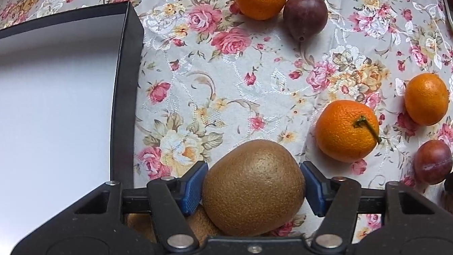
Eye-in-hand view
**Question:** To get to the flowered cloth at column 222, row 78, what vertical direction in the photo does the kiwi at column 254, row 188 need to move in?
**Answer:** up

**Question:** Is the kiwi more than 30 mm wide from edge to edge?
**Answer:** yes

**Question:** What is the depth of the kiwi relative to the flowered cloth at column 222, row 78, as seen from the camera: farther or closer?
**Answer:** closer

